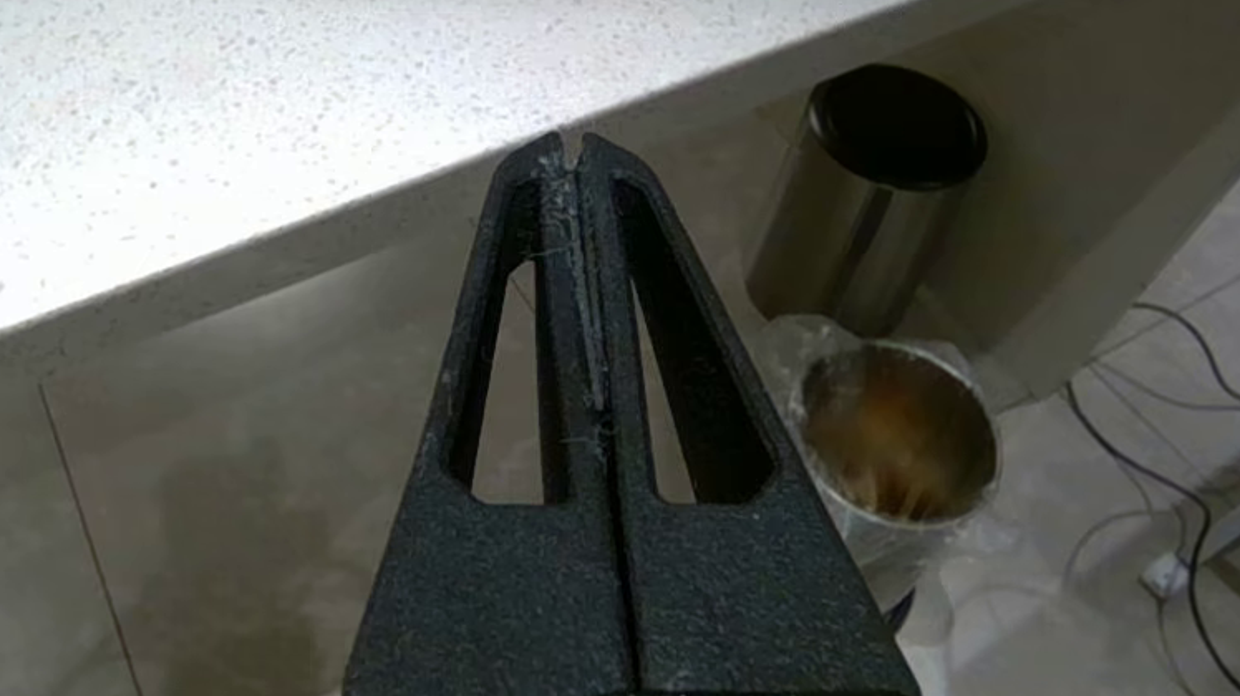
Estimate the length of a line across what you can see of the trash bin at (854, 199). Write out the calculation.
True size ≈ 19.7 cm
Edge pixels: (782, 170), (942, 235)
Apparent size = sqrt((942 - 782)^2 + (235 - 170)^2) = 173 px
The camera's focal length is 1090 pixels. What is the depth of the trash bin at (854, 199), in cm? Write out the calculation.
Distance from the camera = focal length * true size / apparent size = 1090 * 19.7 / 173 = 124.1 cm
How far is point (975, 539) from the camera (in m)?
1.251
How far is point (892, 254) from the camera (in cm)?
128.5
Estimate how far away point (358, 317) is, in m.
1.424
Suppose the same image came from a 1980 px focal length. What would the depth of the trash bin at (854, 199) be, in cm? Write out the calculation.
Distance from the camera = focal length * true size / apparent size = 1980 * 19.7 / 173 = 225.5 cm
